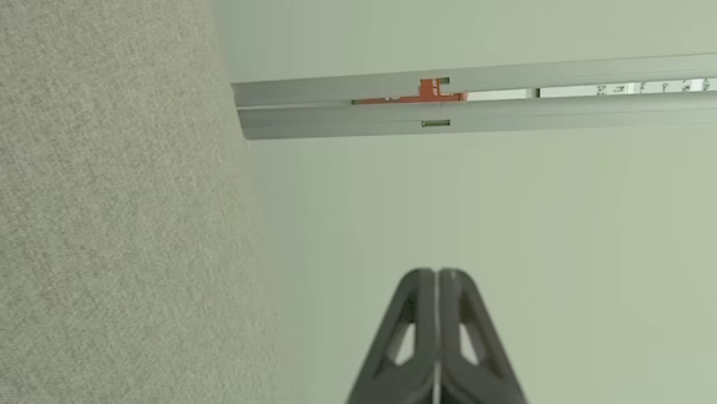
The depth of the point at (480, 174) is 30.3 inches.
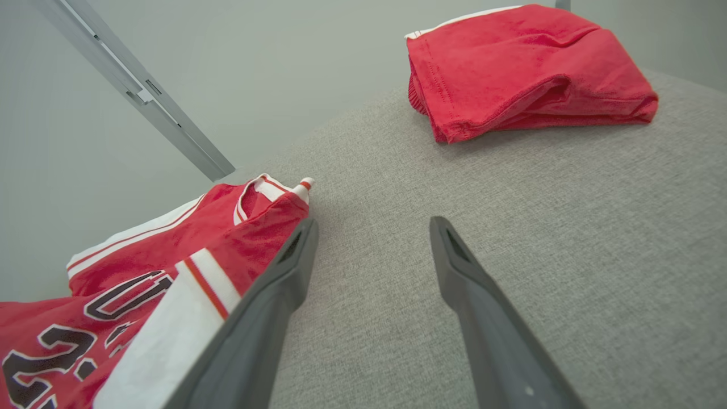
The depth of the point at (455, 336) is 5.5 inches.
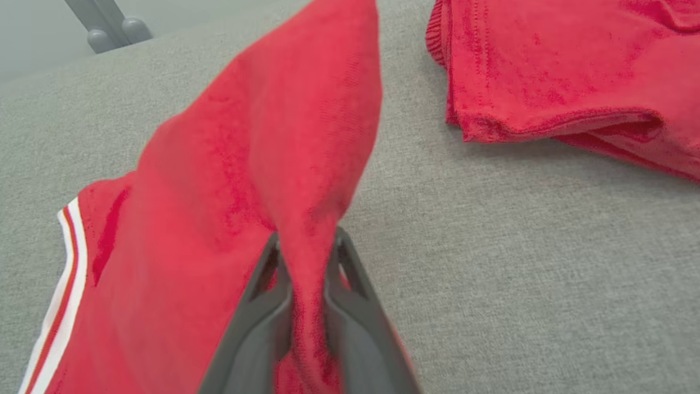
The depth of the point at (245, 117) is 4.6 inches.
